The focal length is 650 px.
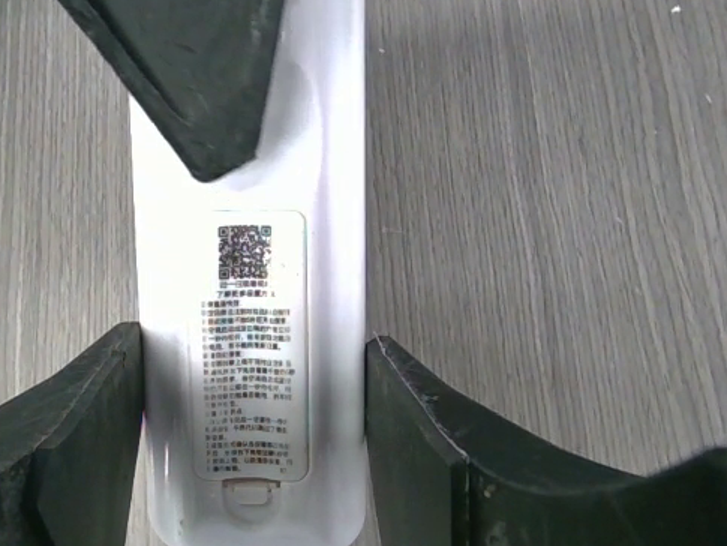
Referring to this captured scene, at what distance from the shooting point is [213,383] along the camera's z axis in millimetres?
129

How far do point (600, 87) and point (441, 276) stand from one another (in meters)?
0.092

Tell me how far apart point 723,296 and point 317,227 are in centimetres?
16.6

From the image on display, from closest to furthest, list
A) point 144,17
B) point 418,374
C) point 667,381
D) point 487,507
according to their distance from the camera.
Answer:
point 487,507 < point 144,17 < point 418,374 < point 667,381

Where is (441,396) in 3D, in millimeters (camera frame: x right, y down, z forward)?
(12, 20, 105)

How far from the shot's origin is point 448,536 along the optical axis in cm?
8.3

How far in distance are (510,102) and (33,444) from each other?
21.7 centimetres

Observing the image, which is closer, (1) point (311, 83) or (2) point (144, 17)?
(2) point (144, 17)

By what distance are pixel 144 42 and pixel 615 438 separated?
19.5 cm

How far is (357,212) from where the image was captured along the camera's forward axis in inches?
5.37

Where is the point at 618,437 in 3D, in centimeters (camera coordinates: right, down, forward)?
(8.2, 5.4, 22.6)

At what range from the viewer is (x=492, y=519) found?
69 millimetres

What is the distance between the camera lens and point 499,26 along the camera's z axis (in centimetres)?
25.9

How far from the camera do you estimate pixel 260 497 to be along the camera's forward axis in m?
0.132

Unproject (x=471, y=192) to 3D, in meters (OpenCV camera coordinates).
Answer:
(0.038, -0.029, 0.245)

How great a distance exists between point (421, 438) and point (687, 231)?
18.0 cm

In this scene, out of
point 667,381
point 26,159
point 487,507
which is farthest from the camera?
point 26,159

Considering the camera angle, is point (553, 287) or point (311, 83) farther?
point (553, 287)

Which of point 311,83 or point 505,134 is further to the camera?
point 505,134

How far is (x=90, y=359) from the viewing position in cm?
11.5

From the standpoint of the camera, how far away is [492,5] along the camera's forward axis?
0.855 ft

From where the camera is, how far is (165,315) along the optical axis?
0.128 m

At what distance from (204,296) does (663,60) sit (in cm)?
20.5
